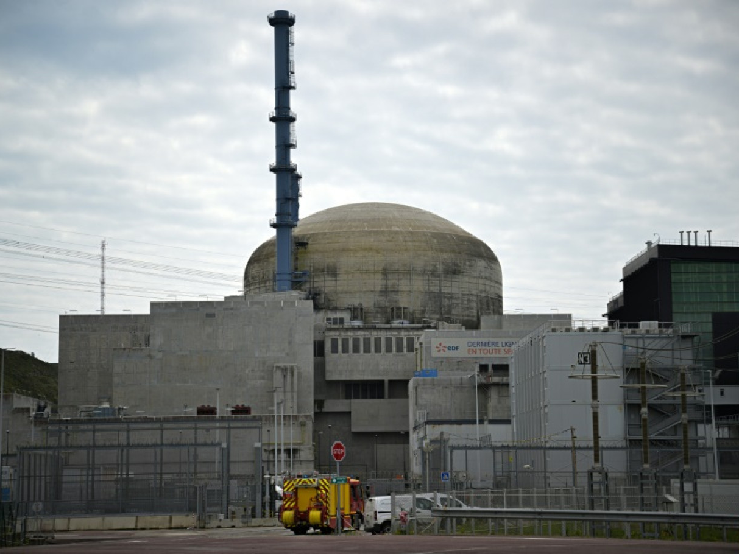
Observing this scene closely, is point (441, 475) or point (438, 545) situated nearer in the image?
point (438, 545)

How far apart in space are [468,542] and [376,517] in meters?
16.5

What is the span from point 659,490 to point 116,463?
1112 inches

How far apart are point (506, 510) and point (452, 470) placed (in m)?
22.3

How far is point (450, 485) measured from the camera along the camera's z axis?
193 feet

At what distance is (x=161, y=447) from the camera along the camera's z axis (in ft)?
195

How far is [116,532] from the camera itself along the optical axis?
50123mm

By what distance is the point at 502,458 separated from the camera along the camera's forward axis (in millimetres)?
67736

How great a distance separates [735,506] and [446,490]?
15.7 m

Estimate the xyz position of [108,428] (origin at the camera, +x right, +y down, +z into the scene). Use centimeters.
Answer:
(-1619, 938, 7509)

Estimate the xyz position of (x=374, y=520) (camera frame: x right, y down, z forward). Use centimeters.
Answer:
(19, 937, 4675)

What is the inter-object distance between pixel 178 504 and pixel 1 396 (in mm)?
12330

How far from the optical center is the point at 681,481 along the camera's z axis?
41818mm

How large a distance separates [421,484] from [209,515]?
16.9 metres

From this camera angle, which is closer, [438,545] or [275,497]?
[438,545]

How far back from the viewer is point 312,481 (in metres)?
45.0

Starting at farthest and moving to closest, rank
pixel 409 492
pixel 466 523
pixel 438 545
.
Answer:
pixel 409 492, pixel 466 523, pixel 438 545

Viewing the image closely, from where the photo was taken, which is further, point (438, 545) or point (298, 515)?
point (298, 515)

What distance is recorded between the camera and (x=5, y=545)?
38.5m

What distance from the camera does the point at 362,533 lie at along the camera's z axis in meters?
46.0

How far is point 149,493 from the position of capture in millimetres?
61837

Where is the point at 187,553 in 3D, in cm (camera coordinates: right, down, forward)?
(-409, 622, 2724)

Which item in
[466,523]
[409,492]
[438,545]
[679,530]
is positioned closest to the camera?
[438,545]
